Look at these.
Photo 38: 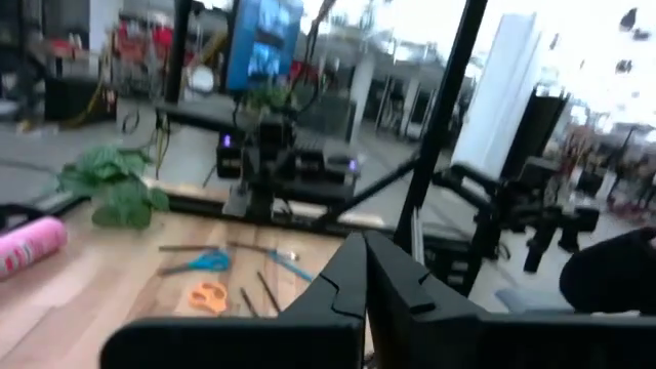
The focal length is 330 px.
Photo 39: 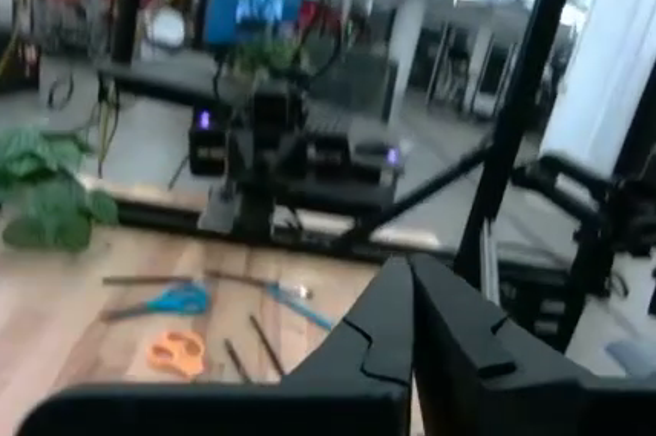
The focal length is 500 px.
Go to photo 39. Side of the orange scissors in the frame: left.
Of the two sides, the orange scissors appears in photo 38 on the left.
